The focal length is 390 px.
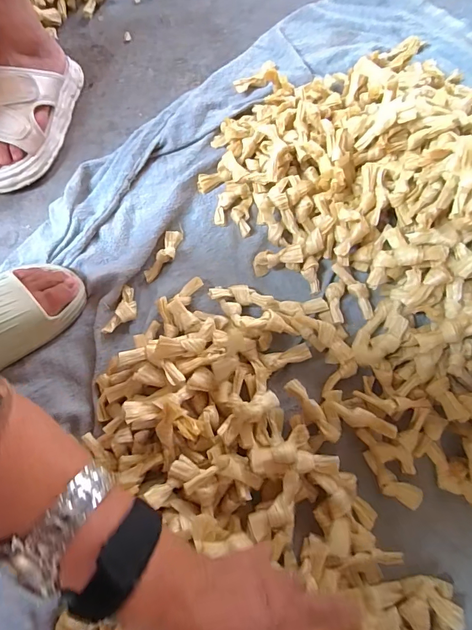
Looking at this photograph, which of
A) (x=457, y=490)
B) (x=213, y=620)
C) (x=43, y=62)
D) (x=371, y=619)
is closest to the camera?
(x=213, y=620)

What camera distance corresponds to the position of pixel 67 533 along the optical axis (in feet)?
0.664

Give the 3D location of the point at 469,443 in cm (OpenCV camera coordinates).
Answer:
(23.4, 12.9, 39.0)

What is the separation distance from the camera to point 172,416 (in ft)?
1.245

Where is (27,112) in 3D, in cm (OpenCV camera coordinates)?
(-28.3, -27.5, 53.0)

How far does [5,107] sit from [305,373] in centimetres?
52.1

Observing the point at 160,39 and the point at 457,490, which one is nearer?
the point at 457,490

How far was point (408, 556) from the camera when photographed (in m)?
0.381

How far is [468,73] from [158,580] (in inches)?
29.90

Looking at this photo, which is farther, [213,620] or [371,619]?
[371,619]

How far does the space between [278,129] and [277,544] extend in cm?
47.2

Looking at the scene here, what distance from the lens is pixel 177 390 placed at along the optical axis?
409 millimetres

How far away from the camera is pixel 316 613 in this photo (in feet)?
0.865

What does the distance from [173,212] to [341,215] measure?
217 millimetres

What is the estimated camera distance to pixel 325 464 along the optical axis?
392mm

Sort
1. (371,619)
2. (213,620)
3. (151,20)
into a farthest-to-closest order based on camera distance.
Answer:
(151,20) → (371,619) → (213,620)

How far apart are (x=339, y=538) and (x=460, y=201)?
1.161ft

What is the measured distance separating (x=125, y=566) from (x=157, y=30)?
789 millimetres

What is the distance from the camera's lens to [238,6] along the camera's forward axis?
0.690m

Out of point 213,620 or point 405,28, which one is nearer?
point 213,620

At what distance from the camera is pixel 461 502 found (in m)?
0.396

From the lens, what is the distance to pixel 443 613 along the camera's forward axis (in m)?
0.350

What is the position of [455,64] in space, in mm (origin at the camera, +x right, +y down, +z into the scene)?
(340, -388, 605)
